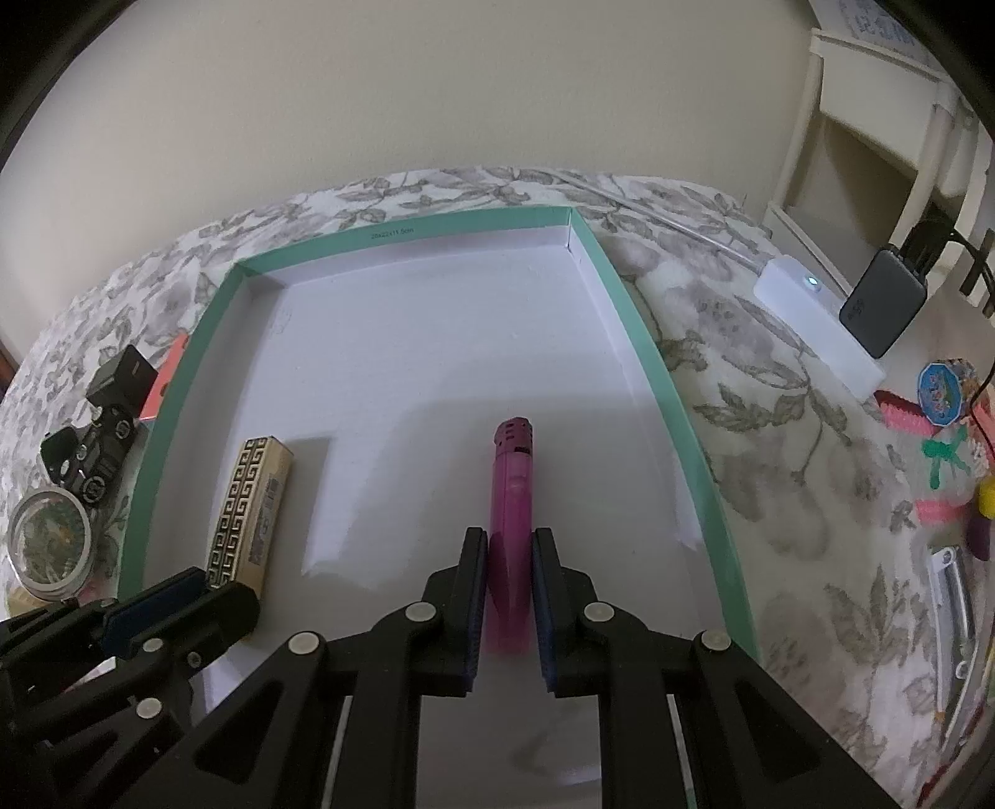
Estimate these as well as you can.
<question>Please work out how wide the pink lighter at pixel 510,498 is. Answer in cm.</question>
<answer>Approximately 1.3 centimetres.</answer>
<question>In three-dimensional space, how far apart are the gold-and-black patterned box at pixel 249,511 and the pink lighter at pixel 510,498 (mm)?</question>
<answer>They're about 100 millimetres apart.</answer>
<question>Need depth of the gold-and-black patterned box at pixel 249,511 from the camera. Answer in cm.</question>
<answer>I'd say 12.1 centimetres.</answer>
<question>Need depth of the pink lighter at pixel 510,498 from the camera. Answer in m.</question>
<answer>Approximately 0.122 metres.</answer>
